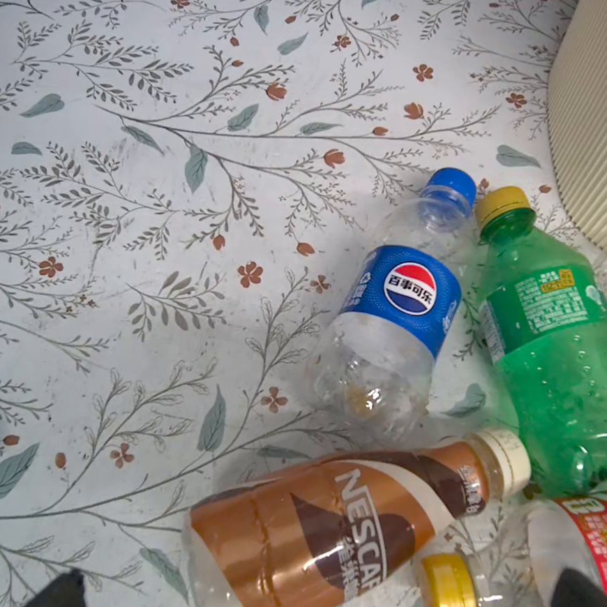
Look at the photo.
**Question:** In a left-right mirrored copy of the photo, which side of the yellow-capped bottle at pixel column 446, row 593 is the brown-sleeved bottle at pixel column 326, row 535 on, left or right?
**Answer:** right

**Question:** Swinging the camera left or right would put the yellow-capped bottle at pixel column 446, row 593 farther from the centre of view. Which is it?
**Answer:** left

